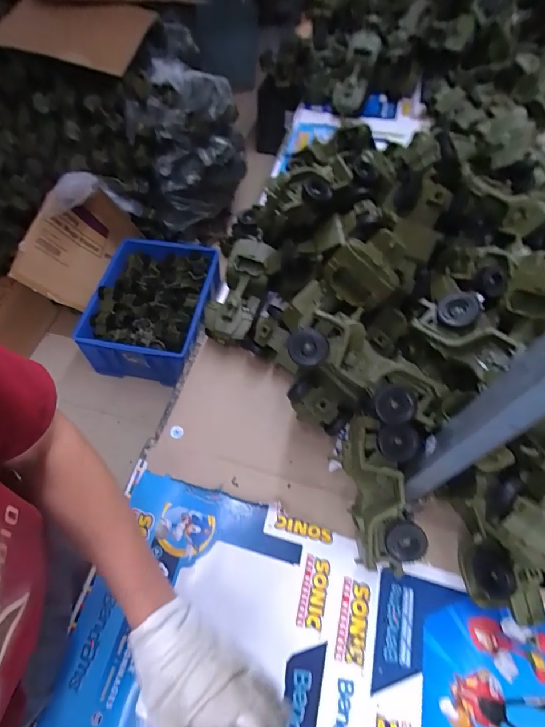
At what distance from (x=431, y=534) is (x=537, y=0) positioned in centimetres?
152.3

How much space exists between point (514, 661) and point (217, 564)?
35.2cm

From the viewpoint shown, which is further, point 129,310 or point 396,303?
point 129,310

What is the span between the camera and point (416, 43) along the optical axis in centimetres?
107.0

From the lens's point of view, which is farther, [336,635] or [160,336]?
[160,336]

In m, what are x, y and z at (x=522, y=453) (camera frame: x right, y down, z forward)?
(0.283, 0.105, 0.481)

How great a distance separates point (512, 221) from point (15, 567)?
76.0cm

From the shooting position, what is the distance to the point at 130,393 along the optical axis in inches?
55.43

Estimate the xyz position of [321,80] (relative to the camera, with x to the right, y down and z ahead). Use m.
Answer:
(0.127, -0.803, 1.121)

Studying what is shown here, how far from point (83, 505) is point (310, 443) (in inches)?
13.50

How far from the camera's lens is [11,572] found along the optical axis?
0.799 feet

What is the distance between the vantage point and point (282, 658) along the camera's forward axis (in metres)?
0.449

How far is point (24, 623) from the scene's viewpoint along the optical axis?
0.278 metres

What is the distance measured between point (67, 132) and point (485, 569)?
72.55 inches

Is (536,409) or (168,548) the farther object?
(168,548)

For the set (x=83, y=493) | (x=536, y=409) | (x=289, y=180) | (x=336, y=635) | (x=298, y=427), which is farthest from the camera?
(x=298, y=427)

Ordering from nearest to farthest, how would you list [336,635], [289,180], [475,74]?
[336,635] < [289,180] < [475,74]

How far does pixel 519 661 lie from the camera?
467 mm

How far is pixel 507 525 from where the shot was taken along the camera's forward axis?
42.1 cm

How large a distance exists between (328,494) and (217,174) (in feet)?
4.631

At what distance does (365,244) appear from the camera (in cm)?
47.8

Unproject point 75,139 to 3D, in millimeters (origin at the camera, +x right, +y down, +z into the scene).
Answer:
(-789, -883, 1445)

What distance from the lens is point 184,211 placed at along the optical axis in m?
1.576
